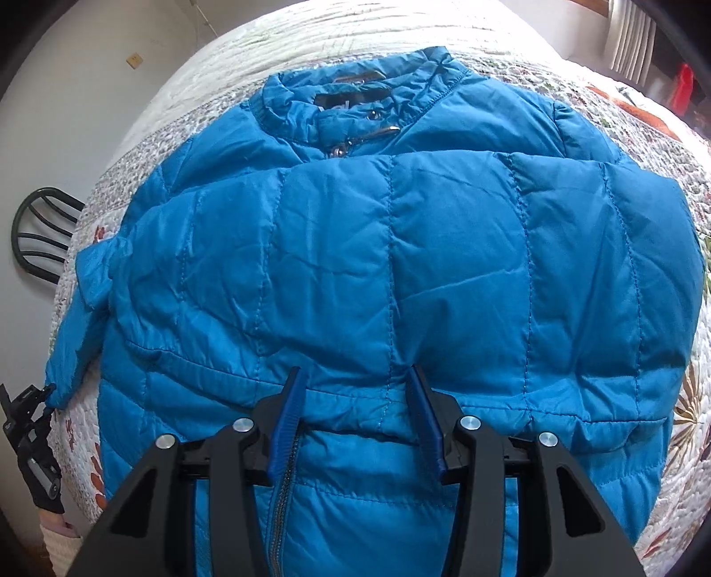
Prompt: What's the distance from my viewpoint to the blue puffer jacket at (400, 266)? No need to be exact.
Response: 11cm

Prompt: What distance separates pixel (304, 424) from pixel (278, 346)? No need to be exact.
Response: 4cm

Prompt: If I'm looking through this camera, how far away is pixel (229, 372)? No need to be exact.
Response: 12cm

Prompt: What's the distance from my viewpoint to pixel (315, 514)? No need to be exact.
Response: 9cm

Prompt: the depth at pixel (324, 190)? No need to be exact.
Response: 13cm

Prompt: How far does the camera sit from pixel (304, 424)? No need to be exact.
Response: 11cm

